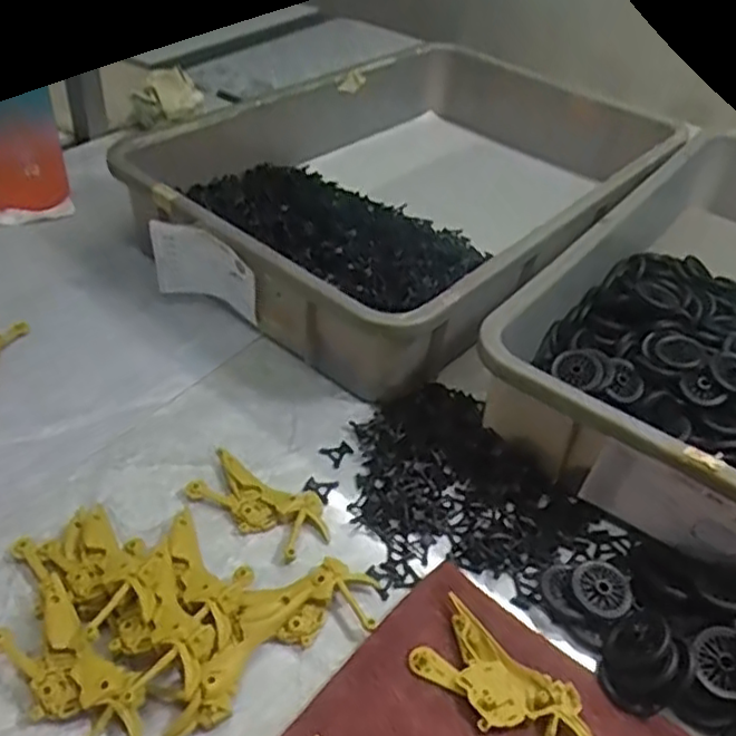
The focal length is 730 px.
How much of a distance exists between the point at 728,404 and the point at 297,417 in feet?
1.12

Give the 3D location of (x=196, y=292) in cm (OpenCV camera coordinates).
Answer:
(-15.1, -6.6, 64.2)

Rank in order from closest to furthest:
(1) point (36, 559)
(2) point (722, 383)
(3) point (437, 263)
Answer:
1. (1) point (36, 559)
2. (2) point (722, 383)
3. (3) point (437, 263)

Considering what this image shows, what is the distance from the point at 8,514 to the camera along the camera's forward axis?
483 millimetres

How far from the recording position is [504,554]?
1.553 ft

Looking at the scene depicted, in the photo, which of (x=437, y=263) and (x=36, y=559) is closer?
(x=36, y=559)

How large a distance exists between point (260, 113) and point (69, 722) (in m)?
0.58

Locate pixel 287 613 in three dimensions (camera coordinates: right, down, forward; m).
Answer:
(-0.047, 0.144, 0.425)

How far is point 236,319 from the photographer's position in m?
0.63

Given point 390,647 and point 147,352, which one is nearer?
point 390,647

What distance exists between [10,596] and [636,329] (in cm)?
50.8

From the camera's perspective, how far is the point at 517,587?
0.46 metres

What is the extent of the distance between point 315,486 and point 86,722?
0.651ft

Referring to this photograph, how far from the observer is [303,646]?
424 millimetres

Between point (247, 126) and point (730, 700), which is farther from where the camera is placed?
point (247, 126)

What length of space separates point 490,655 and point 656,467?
0.15m

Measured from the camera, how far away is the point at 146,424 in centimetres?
55.7

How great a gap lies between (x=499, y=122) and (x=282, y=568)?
0.72 meters

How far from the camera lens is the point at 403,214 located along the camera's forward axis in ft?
2.50

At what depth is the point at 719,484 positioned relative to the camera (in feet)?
1.39

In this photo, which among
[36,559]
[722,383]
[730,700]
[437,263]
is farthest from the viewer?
[437,263]

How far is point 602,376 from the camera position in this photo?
553 millimetres

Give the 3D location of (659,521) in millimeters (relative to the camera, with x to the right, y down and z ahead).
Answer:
(192, 101, 479)
